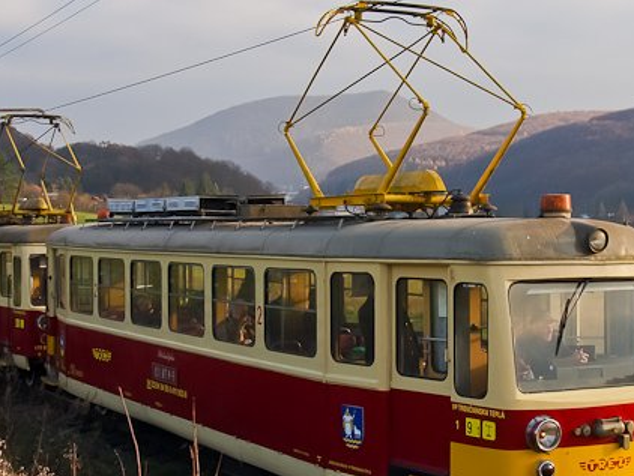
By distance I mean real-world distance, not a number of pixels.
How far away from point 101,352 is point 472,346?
7829 mm

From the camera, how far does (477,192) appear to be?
9770mm

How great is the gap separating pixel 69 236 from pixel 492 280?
9.44 meters

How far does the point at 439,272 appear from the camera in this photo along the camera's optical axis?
8.26 m

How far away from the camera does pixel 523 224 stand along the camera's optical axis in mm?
7977

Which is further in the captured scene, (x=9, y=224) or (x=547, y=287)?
(x=9, y=224)

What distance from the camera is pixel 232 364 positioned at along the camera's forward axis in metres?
10.9

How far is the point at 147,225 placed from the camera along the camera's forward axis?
1381cm

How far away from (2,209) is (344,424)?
16016 mm

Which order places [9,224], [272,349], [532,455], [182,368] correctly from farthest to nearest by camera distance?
[9,224] → [182,368] → [272,349] → [532,455]

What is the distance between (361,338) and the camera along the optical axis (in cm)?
895

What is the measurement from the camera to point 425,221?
28.6 feet

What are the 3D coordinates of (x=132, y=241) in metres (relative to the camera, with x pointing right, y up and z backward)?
(-2.34, -0.04, -13.56)

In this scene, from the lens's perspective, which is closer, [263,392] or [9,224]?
[263,392]

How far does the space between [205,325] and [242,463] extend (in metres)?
1.56

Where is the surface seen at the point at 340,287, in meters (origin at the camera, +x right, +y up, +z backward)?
(0.21, -0.44, -9.27)

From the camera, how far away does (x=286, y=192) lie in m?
13.0

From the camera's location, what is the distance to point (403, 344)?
8.54 m

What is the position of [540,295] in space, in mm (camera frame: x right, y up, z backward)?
(1720, -441, -7933)

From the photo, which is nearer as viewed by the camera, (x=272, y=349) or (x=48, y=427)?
(x=272, y=349)

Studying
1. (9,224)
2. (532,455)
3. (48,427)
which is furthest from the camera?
(9,224)

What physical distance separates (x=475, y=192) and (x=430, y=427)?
254 centimetres

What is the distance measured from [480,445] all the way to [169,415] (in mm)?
5542
